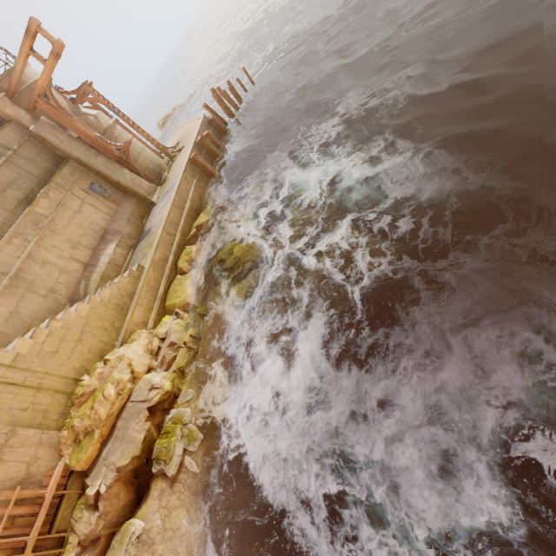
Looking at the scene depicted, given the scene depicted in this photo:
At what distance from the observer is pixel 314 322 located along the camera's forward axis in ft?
20.8

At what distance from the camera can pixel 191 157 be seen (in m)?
13.9

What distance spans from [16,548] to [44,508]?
0.70 meters

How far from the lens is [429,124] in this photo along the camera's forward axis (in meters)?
7.46

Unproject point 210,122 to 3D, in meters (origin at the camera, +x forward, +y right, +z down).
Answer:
(16.70, -4.05, -9.32)

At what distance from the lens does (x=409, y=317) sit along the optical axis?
5.32 metres

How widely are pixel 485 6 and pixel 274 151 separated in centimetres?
852

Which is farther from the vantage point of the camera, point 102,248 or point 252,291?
point 102,248

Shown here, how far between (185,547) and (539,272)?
26.7ft

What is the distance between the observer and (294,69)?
17203 millimetres

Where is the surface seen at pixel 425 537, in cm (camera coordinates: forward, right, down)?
(379, 200, 353)

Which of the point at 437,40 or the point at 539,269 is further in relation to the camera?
the point at 437,40

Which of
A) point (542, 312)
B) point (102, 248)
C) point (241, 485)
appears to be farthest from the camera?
point (102, 248)

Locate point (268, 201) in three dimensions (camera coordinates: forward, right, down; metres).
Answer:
(10.59, -0.35, -2.93)

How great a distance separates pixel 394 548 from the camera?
3930mm

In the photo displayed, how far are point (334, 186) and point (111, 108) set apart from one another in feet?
42.6

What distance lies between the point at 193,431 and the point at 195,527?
1.82 m

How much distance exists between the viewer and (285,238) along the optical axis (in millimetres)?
8828

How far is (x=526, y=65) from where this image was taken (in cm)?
651

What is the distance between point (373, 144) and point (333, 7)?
16.3 metres

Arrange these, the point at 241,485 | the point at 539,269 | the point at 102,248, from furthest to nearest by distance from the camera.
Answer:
the point at 102,248 → the point at 241,485 → the point at 539,269

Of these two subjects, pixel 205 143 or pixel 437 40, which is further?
pixel 205 143

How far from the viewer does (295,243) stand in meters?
8.18
